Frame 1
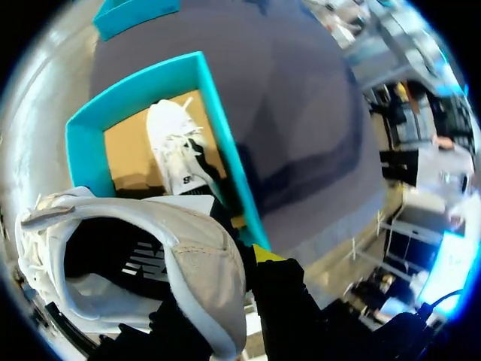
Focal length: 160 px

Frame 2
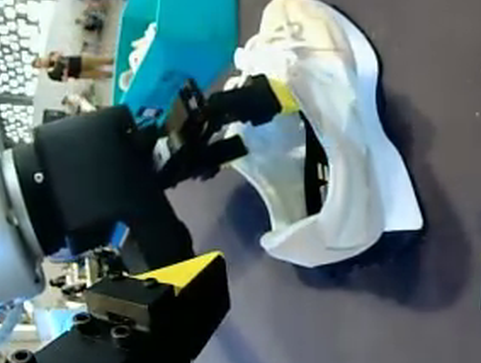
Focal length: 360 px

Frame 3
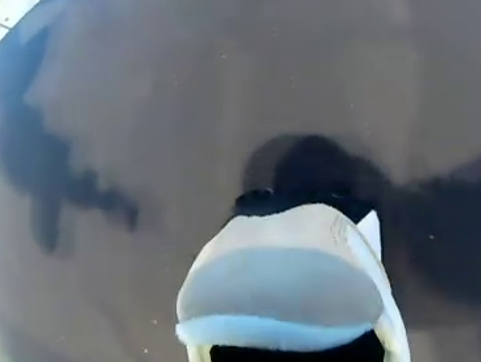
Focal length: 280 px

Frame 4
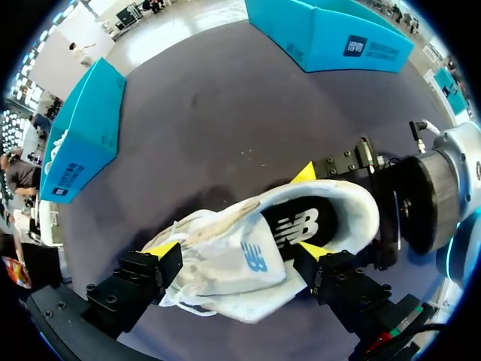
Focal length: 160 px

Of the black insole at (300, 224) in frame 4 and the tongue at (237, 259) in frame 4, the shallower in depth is the tongue.
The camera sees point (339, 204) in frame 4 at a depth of one hundred eighteen millimetres.
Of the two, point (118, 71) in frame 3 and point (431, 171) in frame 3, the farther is point (118, 71) in frame 3.
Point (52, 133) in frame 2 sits one hundred seventy-eight millimetres from the camera.
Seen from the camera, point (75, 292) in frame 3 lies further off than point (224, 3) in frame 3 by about thirty-six millimetres.
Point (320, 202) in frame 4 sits one hundred fifty-three millimetres from the camera.
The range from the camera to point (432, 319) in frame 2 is two hundred fifty-six millimetres.
